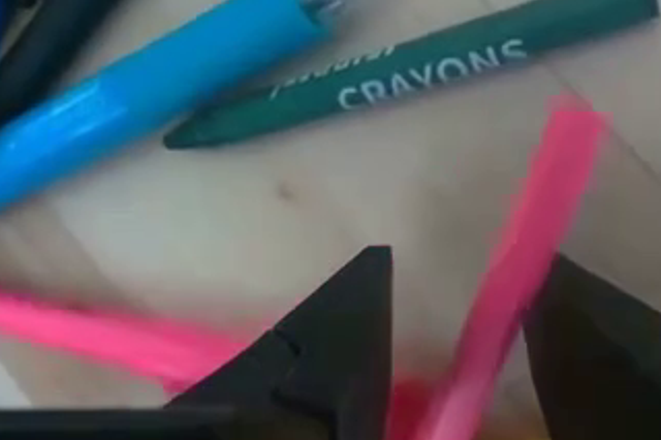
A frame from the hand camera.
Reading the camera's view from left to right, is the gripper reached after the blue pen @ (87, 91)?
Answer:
yes
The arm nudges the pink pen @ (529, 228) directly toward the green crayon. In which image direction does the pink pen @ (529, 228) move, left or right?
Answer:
left
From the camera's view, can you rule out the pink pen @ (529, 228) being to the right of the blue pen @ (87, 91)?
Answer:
no
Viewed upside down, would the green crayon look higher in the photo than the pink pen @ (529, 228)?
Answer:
no
